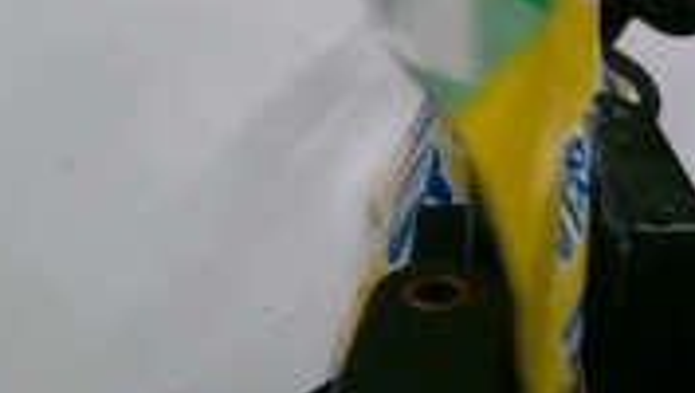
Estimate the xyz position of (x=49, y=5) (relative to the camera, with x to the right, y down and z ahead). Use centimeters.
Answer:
(-11.4, -7.5, 34.6)

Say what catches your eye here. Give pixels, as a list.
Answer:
- thin film [528, 210]

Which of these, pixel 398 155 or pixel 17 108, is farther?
pixel 398 155

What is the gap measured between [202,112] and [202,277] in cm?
6.9

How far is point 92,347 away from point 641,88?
205mm

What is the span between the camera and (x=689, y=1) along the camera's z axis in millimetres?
289

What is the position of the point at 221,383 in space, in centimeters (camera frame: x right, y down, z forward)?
(-4.0, 6.1, 29.3)

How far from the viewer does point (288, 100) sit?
13.97 inches

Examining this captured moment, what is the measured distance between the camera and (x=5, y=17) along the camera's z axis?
33.8 centimetres

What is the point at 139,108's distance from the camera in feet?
1.10

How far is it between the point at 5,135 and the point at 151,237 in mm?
62

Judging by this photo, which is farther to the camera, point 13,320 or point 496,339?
point 13,320

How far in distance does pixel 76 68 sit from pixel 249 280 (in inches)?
4.15

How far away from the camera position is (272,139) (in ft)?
1.13

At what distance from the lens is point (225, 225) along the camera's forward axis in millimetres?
321

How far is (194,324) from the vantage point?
300 mm

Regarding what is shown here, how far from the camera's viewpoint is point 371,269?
1.060 feet
